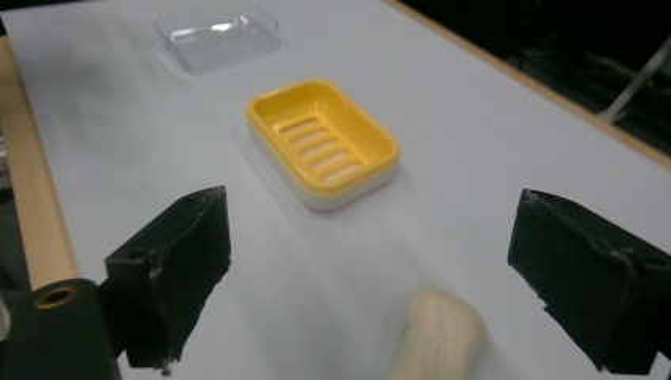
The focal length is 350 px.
- depth reading for the spot at pixel [605, 304]: 64mm
- the spot at pixel [614, 110] distance from lens: 1436mm
- camera range to the spot at pixel [326, 27]: 492mm
- the spot at pixel [274, 176] to the spot at pixel [303, 255] depth separation: 47mm
- dist the spot at pixel [326, 27] to the spot at pixel [605, 304]: 501mm
- depth to the spot at pixel [235, 83]: 389mm
- distance from camera to the spot at pixel [182, 89]: 374mm
